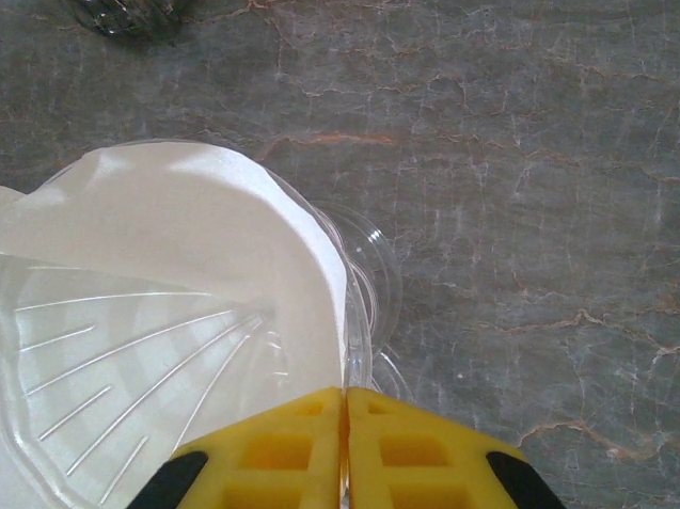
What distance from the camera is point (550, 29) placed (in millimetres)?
245

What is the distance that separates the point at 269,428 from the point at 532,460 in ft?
0.785

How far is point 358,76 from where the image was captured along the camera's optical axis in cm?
26.6

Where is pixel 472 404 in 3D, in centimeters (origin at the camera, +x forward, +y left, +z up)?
(25.6, -8.2, -9.3)

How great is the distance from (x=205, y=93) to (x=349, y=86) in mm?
100

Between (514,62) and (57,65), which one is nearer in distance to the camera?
(514,62)

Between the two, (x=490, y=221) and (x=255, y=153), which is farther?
(x=255, y=153)

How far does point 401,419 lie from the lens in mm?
74

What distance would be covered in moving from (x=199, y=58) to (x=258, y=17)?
0.049 metres

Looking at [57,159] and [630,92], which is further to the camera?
[57,159]

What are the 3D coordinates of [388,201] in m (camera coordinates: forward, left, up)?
(0.264, -0.030, 0.034)

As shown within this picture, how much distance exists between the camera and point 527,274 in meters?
0.249

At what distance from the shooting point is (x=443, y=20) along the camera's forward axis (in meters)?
0.256

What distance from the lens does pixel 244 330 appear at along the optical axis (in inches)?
5.23

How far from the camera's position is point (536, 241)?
24.8cm

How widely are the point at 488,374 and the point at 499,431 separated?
35 millimetres

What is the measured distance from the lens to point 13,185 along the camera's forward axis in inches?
12.36
